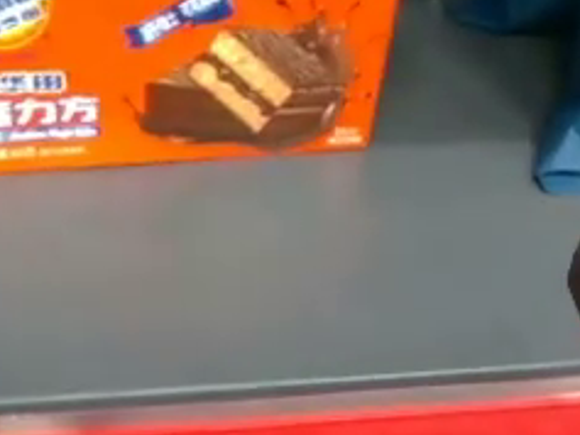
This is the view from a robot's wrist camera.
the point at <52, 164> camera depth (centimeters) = 31.8
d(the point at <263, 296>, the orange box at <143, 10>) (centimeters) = 11.0
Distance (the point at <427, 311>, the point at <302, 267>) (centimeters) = 4.7
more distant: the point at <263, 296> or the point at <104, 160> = point at <104, 160>
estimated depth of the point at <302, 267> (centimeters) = 29.3
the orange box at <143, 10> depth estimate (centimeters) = 28.7
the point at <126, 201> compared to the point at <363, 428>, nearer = point at <363, 428>
